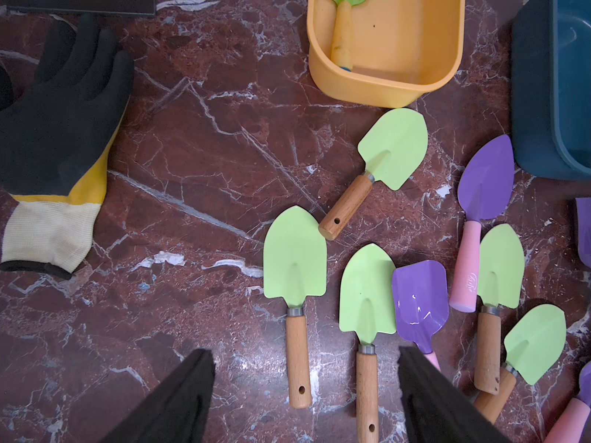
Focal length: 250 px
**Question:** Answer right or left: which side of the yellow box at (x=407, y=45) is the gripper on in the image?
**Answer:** left

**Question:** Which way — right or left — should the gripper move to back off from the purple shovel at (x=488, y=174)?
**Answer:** left

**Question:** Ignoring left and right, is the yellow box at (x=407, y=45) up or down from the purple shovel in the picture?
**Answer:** up

